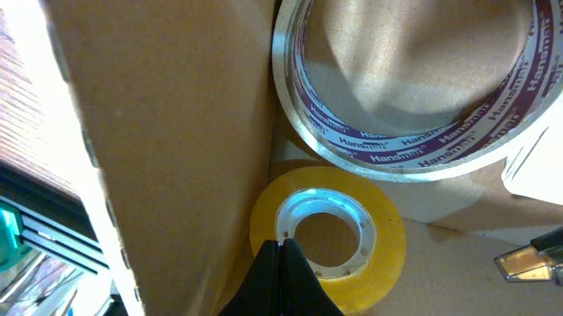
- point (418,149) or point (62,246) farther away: point (62,246)
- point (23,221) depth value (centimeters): 21.6
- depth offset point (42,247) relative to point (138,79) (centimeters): 20.0
